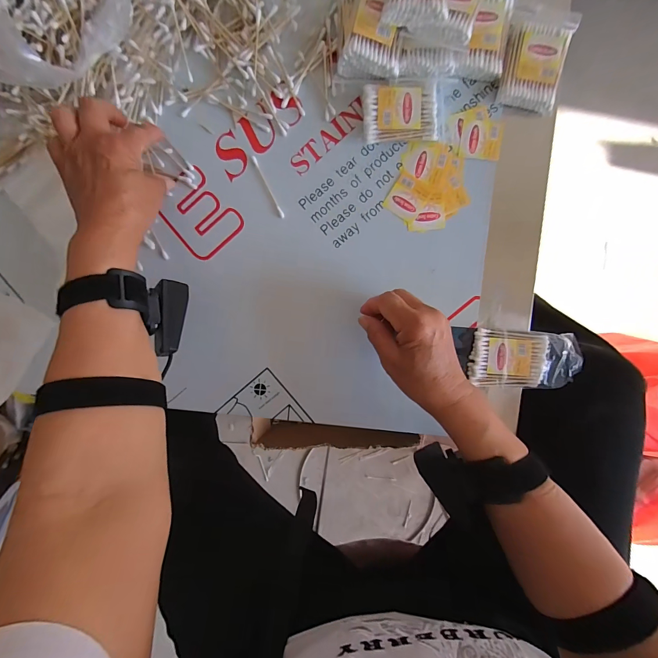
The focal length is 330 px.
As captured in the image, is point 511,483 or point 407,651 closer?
point 407,651

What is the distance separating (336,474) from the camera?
0.851 metres

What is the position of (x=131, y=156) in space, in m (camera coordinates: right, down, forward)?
(-0.175, -0.154, 0.294)

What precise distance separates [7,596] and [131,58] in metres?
0.453

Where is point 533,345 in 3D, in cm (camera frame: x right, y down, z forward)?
(21.9, 1.8, 35.4)

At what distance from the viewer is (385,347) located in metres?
0.302

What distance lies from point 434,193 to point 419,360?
0.191 metres

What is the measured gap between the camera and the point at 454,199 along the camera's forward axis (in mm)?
356

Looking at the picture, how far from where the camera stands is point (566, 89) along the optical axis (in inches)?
29.46

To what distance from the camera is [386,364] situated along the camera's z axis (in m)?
0.302

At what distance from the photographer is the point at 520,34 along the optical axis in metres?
0.330

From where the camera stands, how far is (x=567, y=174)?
2.641 feet

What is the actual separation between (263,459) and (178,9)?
0.842m

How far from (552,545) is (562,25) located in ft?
1.574

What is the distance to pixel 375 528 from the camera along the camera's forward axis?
0.849 m

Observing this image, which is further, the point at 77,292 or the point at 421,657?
the point at 77,292

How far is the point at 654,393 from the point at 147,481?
68.2 centimetres

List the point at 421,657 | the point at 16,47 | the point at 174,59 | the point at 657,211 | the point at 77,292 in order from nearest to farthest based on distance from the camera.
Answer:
the point at 421,657 → the point at 77,292 → the point at 16,47 → the point at 174,59 → the point at 657,211

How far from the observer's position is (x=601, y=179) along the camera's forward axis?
787mm

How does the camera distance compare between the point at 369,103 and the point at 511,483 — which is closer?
the point at 511,483

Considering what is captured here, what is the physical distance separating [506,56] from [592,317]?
0.735 m

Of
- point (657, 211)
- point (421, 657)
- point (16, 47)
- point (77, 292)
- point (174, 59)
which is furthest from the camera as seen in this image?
point (657, 211)

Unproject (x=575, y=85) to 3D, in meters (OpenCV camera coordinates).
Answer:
(0.553, -0.545, 0.742)
